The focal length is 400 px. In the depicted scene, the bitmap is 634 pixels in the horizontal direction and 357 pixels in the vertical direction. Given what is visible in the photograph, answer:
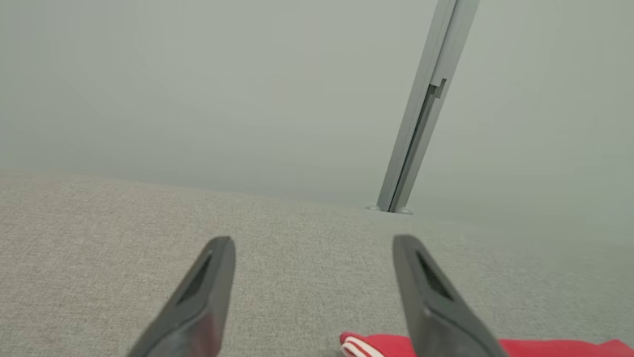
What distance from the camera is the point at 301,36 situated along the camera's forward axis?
2.232ft

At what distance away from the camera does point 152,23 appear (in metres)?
0.647

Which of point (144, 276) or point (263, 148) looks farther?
point (263, 148)

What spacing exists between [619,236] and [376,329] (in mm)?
926

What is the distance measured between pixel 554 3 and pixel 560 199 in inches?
15.80

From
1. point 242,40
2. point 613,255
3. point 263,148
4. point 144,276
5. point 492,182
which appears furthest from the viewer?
point 492,182

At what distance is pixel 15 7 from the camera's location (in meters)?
0.613

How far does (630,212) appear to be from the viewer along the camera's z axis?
88.3 centimetres

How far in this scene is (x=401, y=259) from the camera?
0.312 ft

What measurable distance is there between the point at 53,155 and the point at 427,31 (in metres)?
0.687

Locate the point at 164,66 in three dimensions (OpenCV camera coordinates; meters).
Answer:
(-0.249, -0.182, 0.673)

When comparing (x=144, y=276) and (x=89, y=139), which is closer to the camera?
(x=144, y=276)

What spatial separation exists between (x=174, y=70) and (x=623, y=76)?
2.729 ft

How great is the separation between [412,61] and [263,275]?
0.539 metres

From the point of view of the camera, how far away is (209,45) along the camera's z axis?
67.0 centimetres

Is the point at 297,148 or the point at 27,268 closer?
the point at 27,268

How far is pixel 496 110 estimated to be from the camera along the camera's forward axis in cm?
77.1

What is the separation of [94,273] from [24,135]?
0.547 metres

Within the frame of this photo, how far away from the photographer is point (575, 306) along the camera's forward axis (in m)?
0.354

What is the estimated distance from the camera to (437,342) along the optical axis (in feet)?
0.239

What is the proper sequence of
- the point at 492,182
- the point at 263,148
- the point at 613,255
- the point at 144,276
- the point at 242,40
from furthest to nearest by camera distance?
1. the point at 492,182
2. the point at 263,148
3. the point at 242,40
4. the point at 613,255
5. the point at 144,276

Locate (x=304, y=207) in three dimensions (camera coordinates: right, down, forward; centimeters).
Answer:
(-1.3, 3.4, 45.7)

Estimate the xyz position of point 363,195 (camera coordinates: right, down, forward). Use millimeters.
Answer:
(97, 35, 810)
